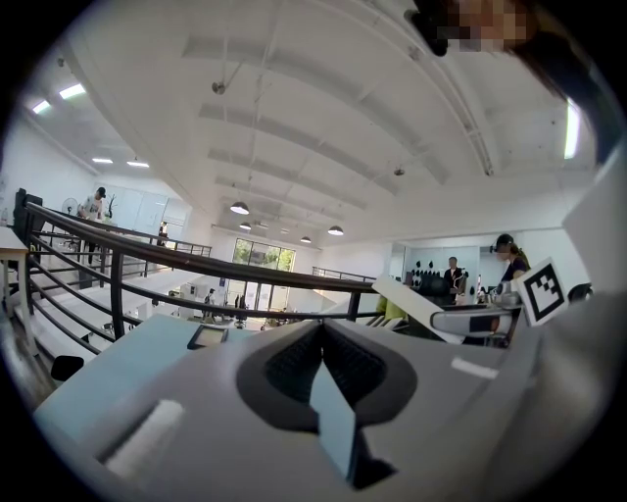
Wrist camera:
* **relative depth point x=289, y=235 wrt point x=319, y=298:** 94 cm
* **point x=376, y=153 depth estimate:** 290 cm
* **camera depth of point x=207, y=283:** 496 cm
* **range to point x=439, y=235:** 304 cm
